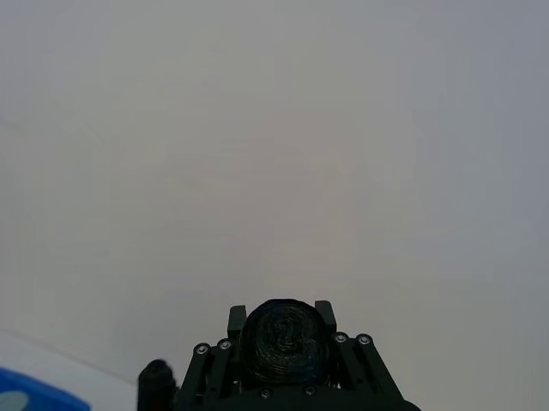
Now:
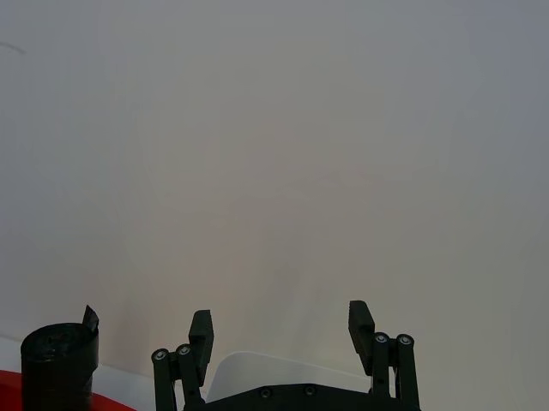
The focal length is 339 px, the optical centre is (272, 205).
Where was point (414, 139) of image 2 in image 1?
[503, 240]
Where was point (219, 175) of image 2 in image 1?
[338, 268]
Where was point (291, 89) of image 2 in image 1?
[394, 204]
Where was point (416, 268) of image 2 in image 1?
[522, 352]
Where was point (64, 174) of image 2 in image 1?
[220, 267]
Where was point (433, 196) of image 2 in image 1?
[528, 287]
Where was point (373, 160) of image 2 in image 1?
[468, 257]
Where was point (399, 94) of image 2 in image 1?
[484, 206]
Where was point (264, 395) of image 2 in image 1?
on the gripper
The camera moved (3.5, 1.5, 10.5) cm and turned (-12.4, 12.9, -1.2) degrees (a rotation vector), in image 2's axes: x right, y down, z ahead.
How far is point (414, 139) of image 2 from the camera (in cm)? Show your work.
Match in image 1: (503, 240)
Lens distortion: small
Without the rotation = (503, 240) rotated by (12.4, -12.9, 1.2) degrees = (405, 170)
Shift in y = 170 - 139 = 31 px
Pixels from centre = 170 - 205 = -35 px
Depth = (focal length * move down - pixels from centre * move ahead) / shift = (339 * 1.5 - (-35) * 10.5) / 31 = (508.5 - (-367.5)) / 31 = 876 / 31 = 28.3 cm
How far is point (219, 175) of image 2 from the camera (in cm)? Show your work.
Match in image 1: (338, 268)
Lens distortion: small
Without the rotation = (338, 268) rotated by (12.4, -12.9, 1.2) degrees = (260, 194)
Shift in x = 260 - 219 = 41 px
Pixels from centre = 260 - 272 = -12 px
Depth = (focal length * move right - pixels from centre * move ahead) / shift = (339 * 3.5 - (-12) * 10.5) / 41 = (1186.5 - (-126)) / 41 = 1312.5 / 41 = 32.0 cm
